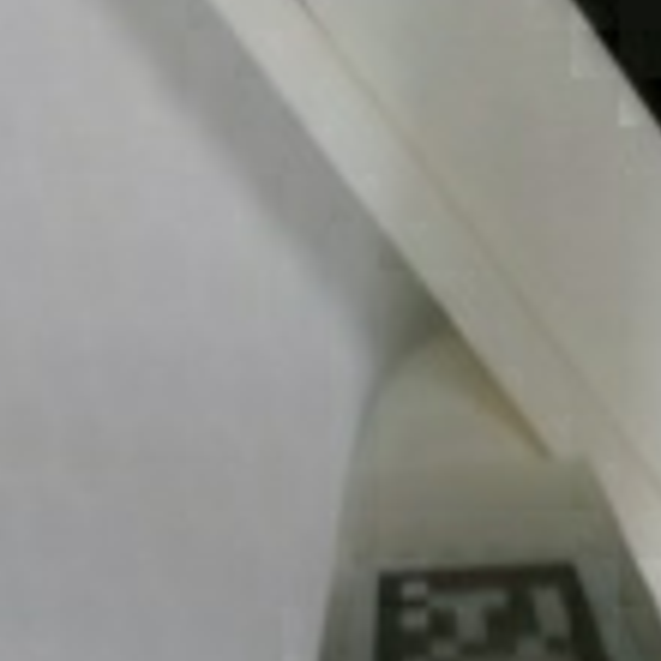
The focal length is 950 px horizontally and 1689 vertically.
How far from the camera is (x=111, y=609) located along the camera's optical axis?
16.3 cm

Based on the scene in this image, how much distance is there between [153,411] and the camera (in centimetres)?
15.7

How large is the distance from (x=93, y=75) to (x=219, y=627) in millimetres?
54

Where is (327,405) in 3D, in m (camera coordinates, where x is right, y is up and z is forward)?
(0.000, -0.007, 0.155)

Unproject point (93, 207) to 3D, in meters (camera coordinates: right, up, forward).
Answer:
(-0.036, 0.011, 0.152)

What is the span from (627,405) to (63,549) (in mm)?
92

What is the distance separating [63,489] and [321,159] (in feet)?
0.17

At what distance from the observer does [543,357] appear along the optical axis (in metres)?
0.12

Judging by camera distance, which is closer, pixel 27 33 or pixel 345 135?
pixel 345 135

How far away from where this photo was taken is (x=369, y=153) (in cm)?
12.1

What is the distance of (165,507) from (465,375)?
0.05 metres

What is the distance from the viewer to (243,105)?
0.483 feet

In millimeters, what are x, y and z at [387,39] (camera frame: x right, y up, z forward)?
(7, 21, 119)

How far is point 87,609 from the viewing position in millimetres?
163

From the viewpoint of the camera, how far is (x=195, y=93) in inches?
5.81

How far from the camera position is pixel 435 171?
0.12 meters

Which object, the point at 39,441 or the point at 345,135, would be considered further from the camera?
the point at 39,441

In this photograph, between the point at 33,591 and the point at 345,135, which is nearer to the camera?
the point at 345,135

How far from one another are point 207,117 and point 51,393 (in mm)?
36

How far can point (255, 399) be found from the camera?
0.15 metres
